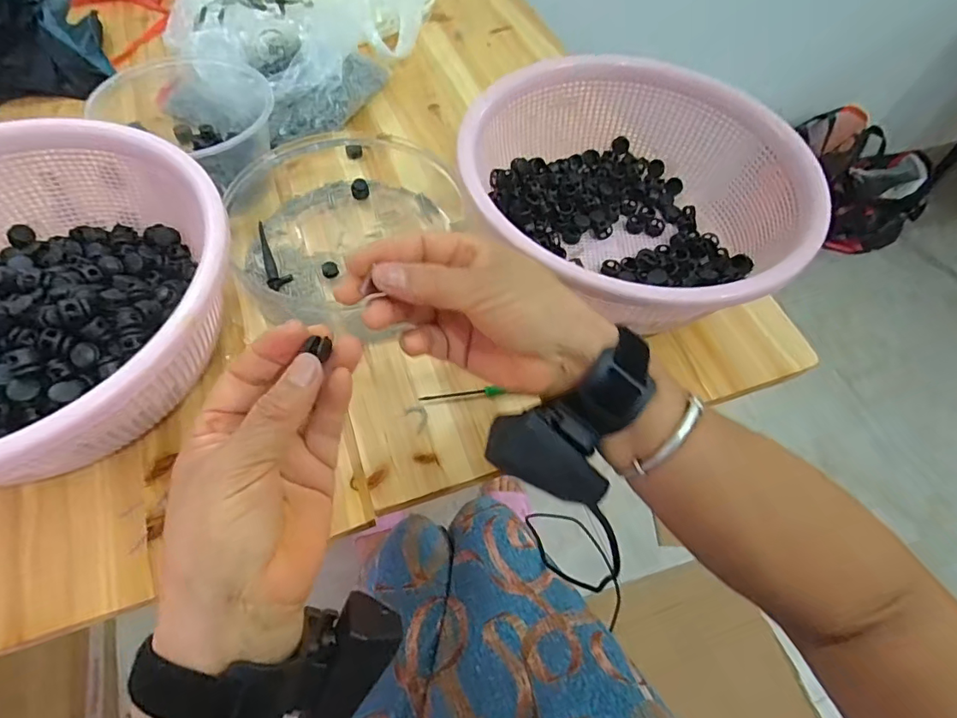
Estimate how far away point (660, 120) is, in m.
0.370
